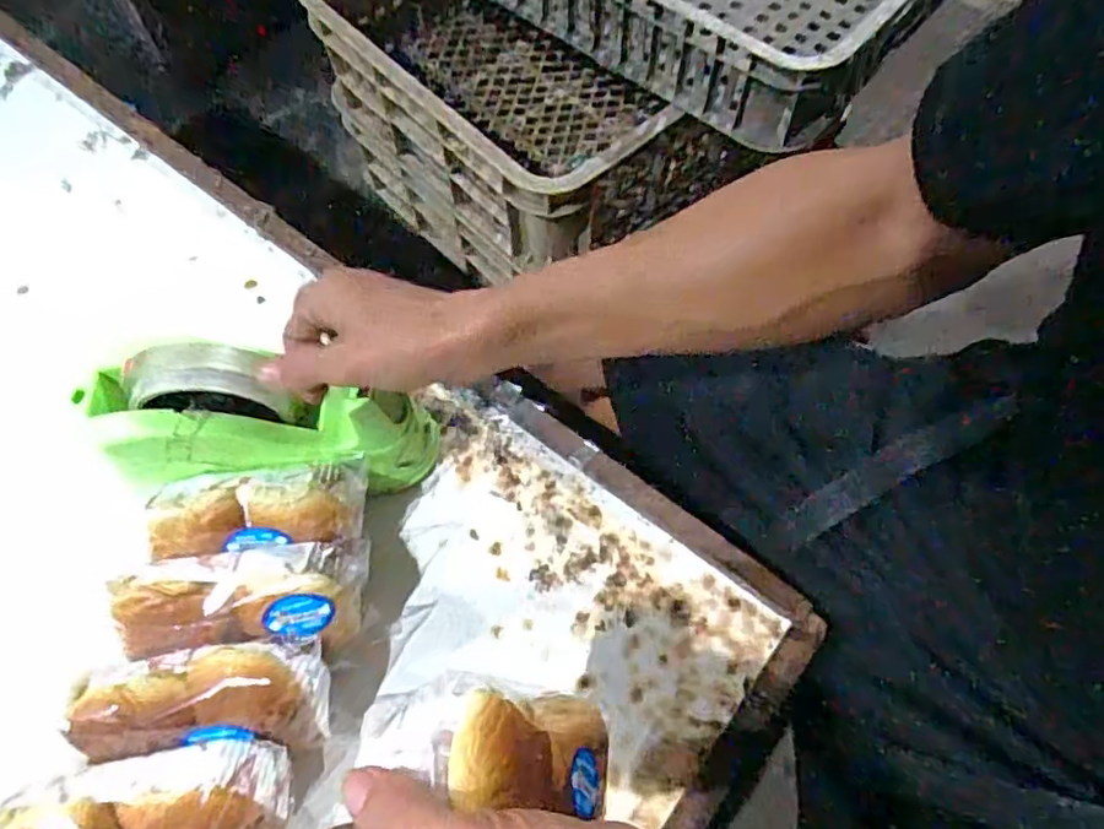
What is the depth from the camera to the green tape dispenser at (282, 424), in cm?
42.2
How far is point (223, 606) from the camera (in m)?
0.39
